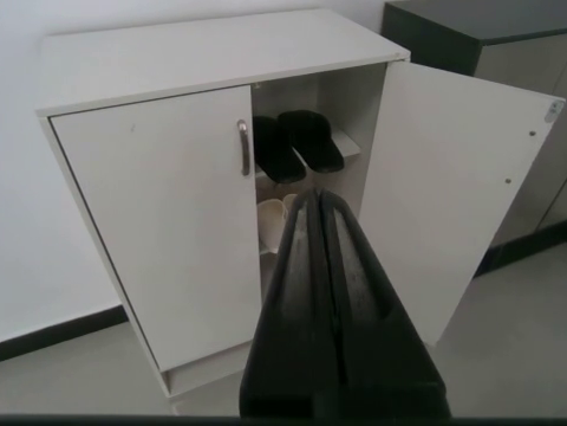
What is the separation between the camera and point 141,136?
1.535 feet

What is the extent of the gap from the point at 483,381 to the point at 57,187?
110.0cm

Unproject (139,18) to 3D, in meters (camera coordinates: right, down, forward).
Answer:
(-0.236, -0.320, 0.641)

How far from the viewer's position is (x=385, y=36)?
0.82 metres

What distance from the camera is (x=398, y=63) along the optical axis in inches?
22.26

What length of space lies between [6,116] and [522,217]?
3.925 feet

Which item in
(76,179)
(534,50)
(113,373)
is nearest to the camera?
(76,179)

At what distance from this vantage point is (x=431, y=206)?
2.168 ft

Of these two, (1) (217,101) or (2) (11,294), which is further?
(2) (11,294)

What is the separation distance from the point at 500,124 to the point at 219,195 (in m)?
0.41

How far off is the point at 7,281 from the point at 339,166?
2.514 ft

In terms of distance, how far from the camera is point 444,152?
0.60 metres

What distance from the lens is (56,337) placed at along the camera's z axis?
1004mm

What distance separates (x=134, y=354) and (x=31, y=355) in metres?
0.26

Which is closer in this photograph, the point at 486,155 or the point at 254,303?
the point at 486,155

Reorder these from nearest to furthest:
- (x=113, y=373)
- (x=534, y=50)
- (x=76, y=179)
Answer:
(x=76, y=179) < (x=534, y=50) < (x=113, y=373)

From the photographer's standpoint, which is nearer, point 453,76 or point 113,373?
point 453,76

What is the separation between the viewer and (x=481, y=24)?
2.192 feet

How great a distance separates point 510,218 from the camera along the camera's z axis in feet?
3.32

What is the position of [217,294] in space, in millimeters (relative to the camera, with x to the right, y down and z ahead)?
(-122, 151, 721)

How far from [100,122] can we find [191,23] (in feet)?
0.99

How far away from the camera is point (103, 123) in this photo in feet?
1.44

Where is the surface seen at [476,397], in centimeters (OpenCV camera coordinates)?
(48.8, 46.4, 95.9)
